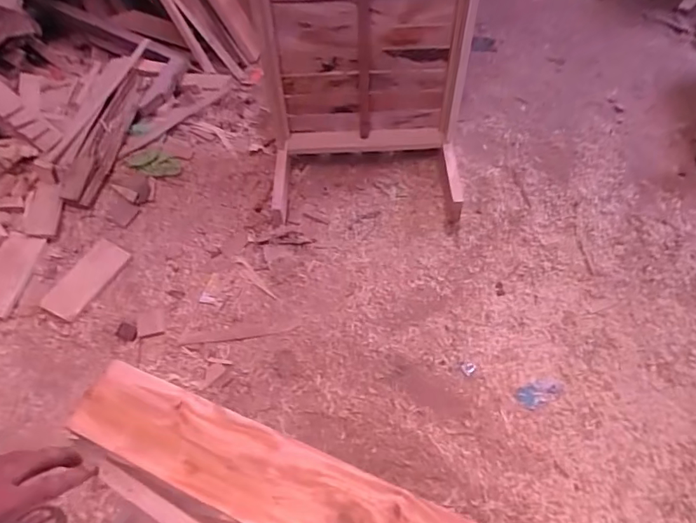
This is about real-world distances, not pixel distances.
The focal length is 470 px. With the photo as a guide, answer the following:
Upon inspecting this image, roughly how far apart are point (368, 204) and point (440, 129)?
0.414 meters

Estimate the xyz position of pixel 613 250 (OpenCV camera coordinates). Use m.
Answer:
(0.821, -0.034, 1.454)

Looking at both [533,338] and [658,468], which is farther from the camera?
[533,338]

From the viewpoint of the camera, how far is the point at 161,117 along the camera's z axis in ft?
5.836

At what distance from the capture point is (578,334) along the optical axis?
1.298m

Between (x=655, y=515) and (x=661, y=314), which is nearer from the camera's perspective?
(x=655, y=515)

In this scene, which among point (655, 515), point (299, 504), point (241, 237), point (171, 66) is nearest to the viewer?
point (299, 504)

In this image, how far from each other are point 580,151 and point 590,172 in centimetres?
13.5

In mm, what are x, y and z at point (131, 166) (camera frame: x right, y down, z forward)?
(-726, -319, 1591)

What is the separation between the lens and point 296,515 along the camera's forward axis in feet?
1.527

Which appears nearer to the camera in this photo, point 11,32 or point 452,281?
point 452,281

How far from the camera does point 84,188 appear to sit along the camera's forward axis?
1.477 m

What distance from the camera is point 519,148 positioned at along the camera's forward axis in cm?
181.9

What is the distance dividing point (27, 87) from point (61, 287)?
886 millimetres

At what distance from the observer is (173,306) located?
1.397m

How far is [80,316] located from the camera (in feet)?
4.487

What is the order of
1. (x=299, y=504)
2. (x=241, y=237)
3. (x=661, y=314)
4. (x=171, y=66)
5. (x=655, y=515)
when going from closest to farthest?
(x=299, y=504)
(x=655, y=515)
(x=661, y=314)
(x=241, y=237)
(x=171, y=66)

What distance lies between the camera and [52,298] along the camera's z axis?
1363 mm

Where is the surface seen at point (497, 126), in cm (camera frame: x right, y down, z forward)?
(60.5, -54.4, 190.9)

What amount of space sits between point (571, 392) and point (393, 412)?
456 millimetres

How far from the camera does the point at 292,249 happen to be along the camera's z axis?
1.545 m

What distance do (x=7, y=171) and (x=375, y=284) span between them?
46.29 inches

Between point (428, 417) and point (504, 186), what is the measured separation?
2.985 ft
